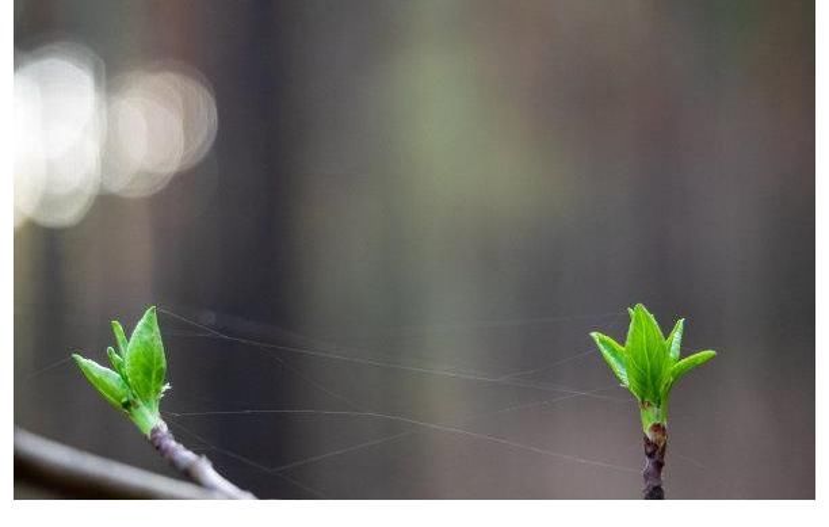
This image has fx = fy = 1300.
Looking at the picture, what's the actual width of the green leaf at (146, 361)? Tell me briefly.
Somewhere near 0.8 centimeters.
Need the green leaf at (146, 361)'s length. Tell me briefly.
About 1.9 centimeters.
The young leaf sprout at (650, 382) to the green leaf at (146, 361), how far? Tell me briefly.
Straight line: 10.2 centimeters.
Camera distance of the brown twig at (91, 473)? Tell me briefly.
About 26.5 centimeters from the camera.
